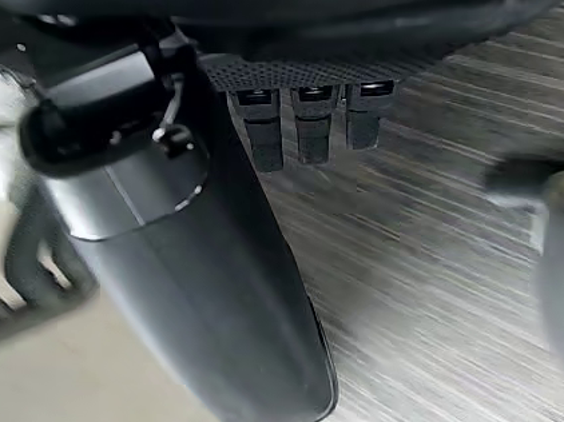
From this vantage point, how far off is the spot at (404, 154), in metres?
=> 0.619 metres or so.
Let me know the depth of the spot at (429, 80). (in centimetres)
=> I'd say 57.1 centimetres.
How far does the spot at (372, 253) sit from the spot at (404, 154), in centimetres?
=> 17.8 centimetres or so.
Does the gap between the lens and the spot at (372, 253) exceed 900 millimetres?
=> nope
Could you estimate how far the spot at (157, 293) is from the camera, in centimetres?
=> About 7.2 centimetres from the camera.
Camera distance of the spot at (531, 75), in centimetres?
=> Roughly 51.2 centimetres.
